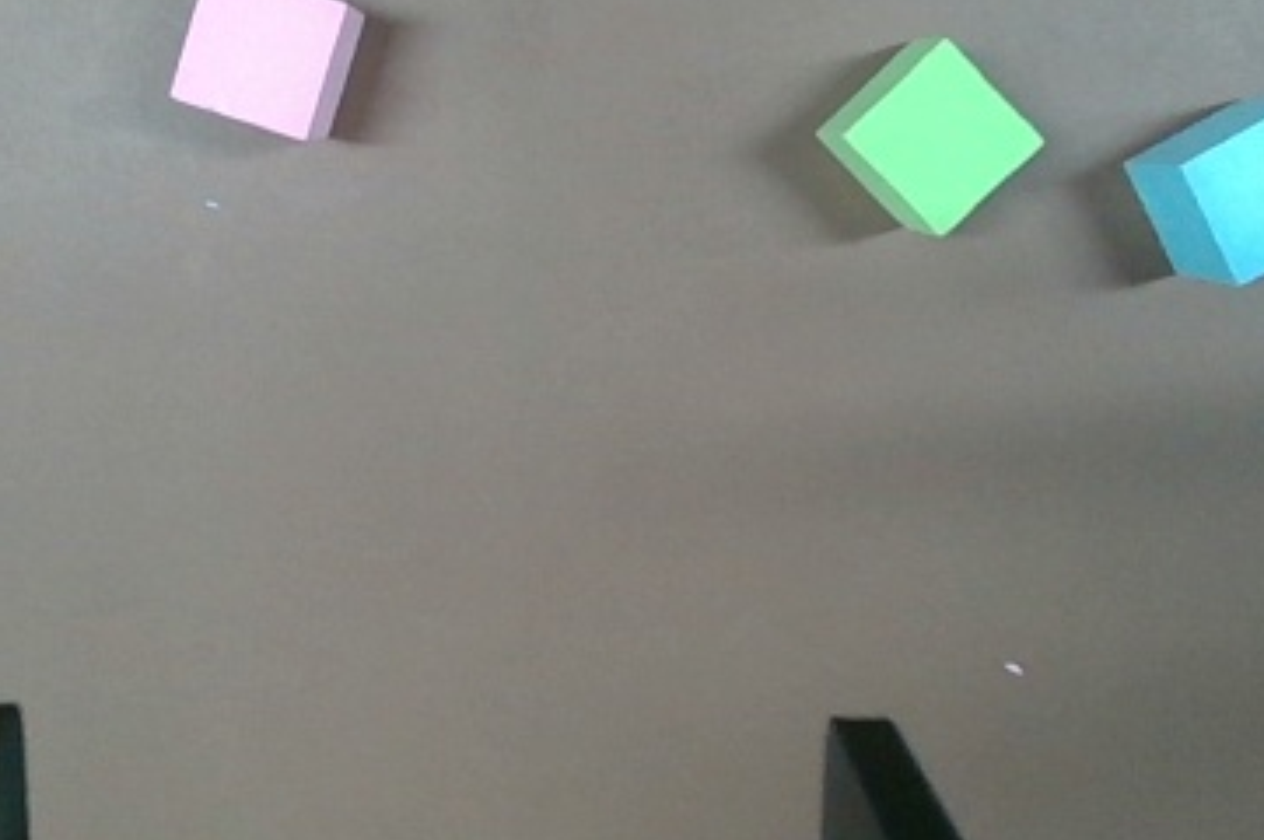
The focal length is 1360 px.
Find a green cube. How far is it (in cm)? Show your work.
Pixel: (933, 138)
Opposite edges: (873, 77), (986, 196)
Size in pixels = √((986 - 873)² + (196 - 77)²) = 164 px
Real size ≈ 6.9 cm
Depth = focal length · real size / size in pixels = 1360 · 6.9 / 164 = 57.2 cm
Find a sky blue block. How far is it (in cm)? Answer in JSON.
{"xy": [1251, 187], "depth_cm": 56.3}
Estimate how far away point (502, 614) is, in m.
0.65
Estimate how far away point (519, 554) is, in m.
0.64
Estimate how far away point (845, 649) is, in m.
0.64
